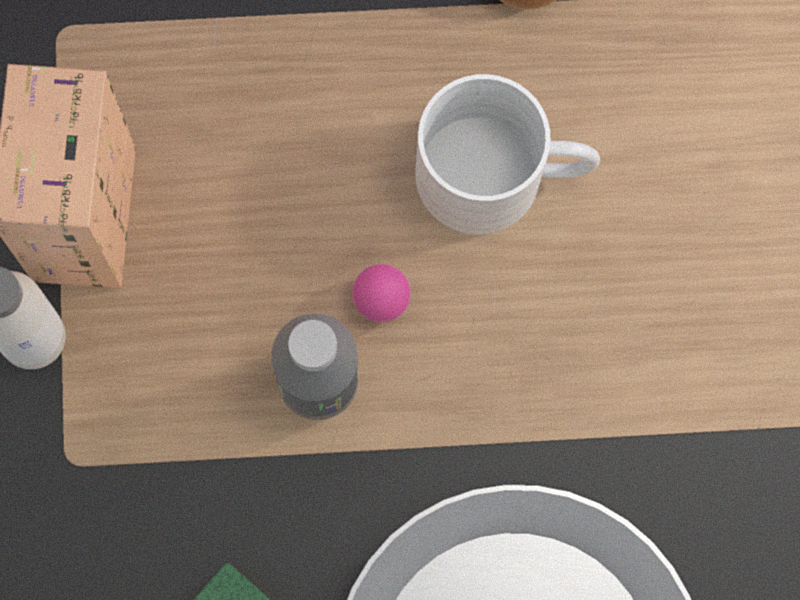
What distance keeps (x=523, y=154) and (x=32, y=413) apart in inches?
15.06

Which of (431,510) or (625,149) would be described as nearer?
(431,510)

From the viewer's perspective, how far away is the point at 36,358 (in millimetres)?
1310

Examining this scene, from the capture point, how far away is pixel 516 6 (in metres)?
1.370

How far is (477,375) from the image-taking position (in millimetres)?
1341

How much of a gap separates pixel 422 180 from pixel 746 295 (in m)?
0.239

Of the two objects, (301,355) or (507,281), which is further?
(507,281)

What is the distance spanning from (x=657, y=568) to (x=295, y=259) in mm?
324

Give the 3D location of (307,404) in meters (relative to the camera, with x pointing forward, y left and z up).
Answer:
(1.276, 0.060, -0.068)

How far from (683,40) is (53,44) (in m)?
0.448

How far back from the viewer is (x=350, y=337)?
1256 mm

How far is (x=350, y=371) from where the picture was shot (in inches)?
49.26

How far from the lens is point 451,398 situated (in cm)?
133.7

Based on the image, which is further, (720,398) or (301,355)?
(720,398)

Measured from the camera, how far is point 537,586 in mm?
1307

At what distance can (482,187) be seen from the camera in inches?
53.83

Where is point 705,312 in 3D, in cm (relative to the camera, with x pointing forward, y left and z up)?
(135.3, -21.1, -0.9)
